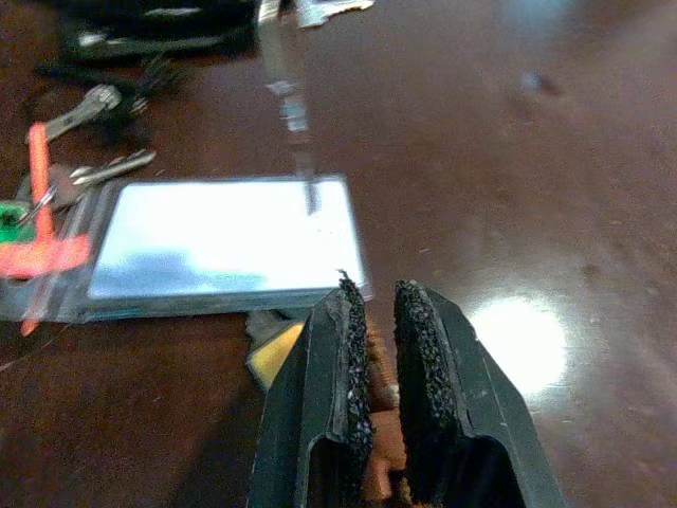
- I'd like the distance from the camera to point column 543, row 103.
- 0.200 m, roughly.
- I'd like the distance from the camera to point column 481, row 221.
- 0.161 m, roughly.
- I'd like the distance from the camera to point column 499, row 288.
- 0.147 m, roughly.
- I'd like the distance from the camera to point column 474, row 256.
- 0.152 m, roughly.
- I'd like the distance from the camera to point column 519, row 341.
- 0.137 m, roughly.
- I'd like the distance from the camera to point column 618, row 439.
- 0.121 m, roughly.
